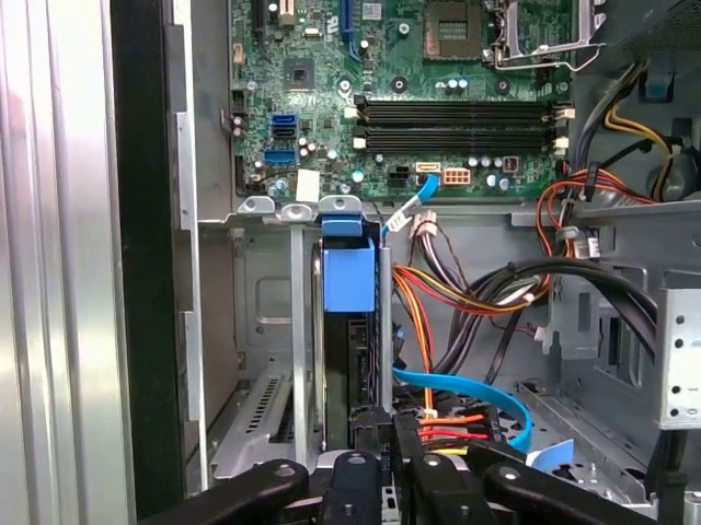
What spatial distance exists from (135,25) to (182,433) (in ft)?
0.502

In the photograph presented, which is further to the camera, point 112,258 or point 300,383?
point 112,258

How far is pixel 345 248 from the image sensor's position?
0.181 metres

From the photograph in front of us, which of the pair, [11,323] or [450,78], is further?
[11,323]

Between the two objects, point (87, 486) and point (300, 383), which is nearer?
point (300, 383)

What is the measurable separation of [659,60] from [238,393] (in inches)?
14.91

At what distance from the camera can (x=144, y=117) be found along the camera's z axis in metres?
0.157

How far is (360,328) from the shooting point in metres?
0.186

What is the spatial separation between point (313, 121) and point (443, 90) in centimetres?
9.6

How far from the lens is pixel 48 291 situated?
0.334 m

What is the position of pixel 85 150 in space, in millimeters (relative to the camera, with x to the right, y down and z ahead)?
(-201, -89, 326)

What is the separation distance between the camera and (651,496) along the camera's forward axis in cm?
18.6

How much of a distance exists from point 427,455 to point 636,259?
0.651 feet

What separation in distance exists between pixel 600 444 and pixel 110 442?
0.354 meters

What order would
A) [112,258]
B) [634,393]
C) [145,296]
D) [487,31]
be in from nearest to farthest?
[145,296] < [634,393] < [487,31] < [112,258]

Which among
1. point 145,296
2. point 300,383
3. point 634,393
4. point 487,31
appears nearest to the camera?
point 145,296

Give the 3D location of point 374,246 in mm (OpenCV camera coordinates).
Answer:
(10, -9, 186)

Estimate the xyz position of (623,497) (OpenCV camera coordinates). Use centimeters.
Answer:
(12.6, 10.6, 19.8)

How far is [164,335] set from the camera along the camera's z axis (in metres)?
0.163

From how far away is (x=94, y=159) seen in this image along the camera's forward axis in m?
0.326

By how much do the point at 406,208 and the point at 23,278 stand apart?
29.9 centimetres

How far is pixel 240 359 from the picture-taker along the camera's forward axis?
333 millimetres

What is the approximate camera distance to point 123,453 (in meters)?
0.345
